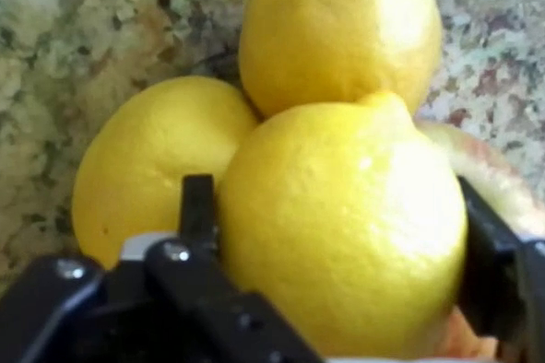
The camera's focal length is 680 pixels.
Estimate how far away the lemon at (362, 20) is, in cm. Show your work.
Real size ≈ 5.3 cm
Opposite edges: (242, 24), (441, 19)
Size in pixels = √((441 - 242)² + (24 - 19)²) = 199 px
Distance = focal length × real size / size in pixels = 680 × 5.3 / 199 = 18.1 cm
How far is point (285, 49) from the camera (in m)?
0.174
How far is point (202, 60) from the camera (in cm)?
22.8
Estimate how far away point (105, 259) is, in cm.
18.5
